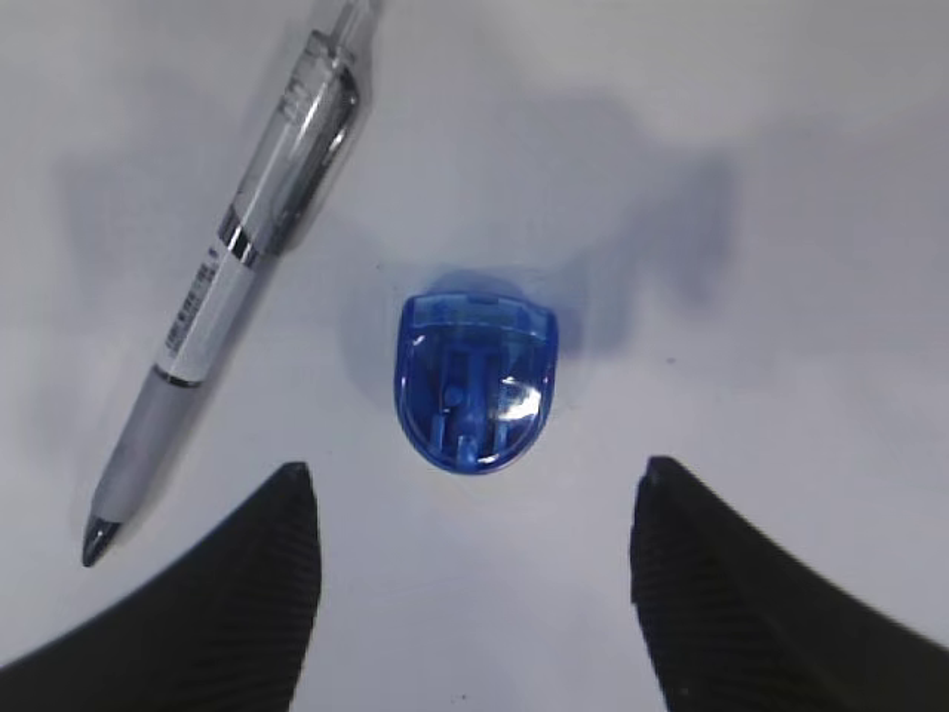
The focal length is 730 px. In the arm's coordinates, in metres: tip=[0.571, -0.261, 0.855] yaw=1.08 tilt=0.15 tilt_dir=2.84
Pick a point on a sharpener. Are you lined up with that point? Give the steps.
Sharpener: pixel (475, 380)
Spot straight below the gripper: (471, 385)
Gap right in the picture ≈ 0.001 m
Gap up in the picture ≈ 0.000 m
Picture right, in the arm's axes = (cos(yaw), sin(yaw)) = (cos(1.08), sin(1.08)) = (0.471, 0.882)
Picture up, in the arm's axes = (-sin(yaw), cos(yaw)) = (-0.882, 0.471)
Move = gap right × picture right + gap up × picture up = 0.001 × (0.471, 0.882) + 0.000 × (-0.882, 0.471) = (0.000, 0.001) m
Goal = tip + move = (0.571, -0.261) + (0.000, 0.001) = (0.571, -0.260) m
Distance to move = √(0.000² + 0.001²) = 0.001 m
Lined up (within 0.02 m)? 0.001 < 0.02, so yes
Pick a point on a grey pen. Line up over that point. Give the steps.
Grey pen: pixel (239, 284)
Spot straight below the gripper: (471, 385)
Gap right in the picture ≈ -0.053 m
Gap up in the picture ≈ 0.020 m
Picture right, in the arm's axes = (cos(yaw), sin(yaw)) = (cos(1.08), sin(1.08)) = (0.471, 0.882)
Picture up, in the arm's axes = (-sin(yaw), cos(yaw)) = (-0.882, 0.471)
Move = gap right × picture right + gap up × picture up = -0.053 × (0.471, 0.882) + 0.020 × (-0.882, 0.471) = (-0.043, -0.037) m
Goal = tip + move = (0.571, -0.261) + (-0.043, -0.037) = (0.528, -0.298) m
Distance to move = √((-0.043)² + (-0.037)²) = 0.057 m
Lined up already (within 0.02 m)? 0.057 ≥ 0.02, so no
